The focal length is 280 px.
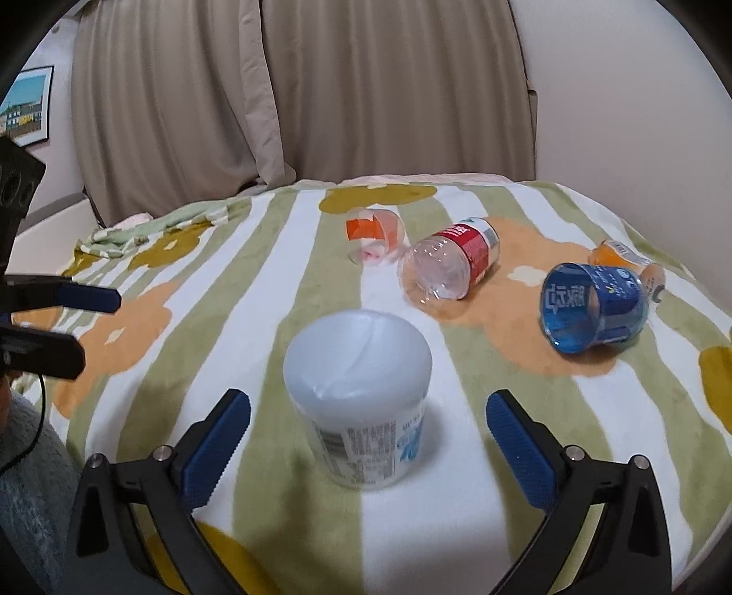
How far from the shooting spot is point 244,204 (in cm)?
64.6

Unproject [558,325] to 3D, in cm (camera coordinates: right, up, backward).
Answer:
(14.2, -1.1, -17.5)

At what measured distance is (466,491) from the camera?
0.11 metres

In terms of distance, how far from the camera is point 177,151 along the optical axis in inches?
29.91

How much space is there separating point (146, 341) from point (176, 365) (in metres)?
0.09

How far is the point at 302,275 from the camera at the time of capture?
293 mm

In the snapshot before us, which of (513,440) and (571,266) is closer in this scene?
(513,440)

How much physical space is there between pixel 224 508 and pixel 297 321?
15.4 centimetres

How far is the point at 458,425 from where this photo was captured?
0.449ft

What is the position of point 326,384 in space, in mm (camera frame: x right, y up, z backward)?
(-14, -25, -92)

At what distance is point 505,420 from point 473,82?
1.12 metres

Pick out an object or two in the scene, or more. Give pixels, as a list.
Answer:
- blue cup (593, 307)
- orange cup (629, 261)
- orange-banded clear cup (377, 238)

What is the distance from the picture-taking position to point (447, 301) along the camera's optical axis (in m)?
0.23

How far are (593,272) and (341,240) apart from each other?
28.5 centimetres

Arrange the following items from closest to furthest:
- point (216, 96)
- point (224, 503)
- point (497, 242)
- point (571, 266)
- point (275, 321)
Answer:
1. point (224, 503)
2. point (571, 266)
3. point (275, 321)
4. point (497, 242)
5. point (216, 96)

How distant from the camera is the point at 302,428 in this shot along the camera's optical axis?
0.15 metres

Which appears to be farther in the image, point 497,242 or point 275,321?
point 497,242

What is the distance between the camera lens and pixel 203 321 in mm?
250
